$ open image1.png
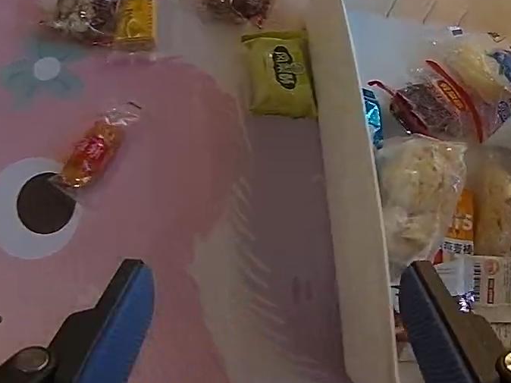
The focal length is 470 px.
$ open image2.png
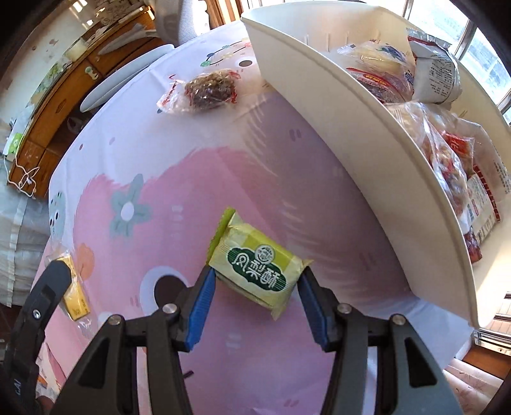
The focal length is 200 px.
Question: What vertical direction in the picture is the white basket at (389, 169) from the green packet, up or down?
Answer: up

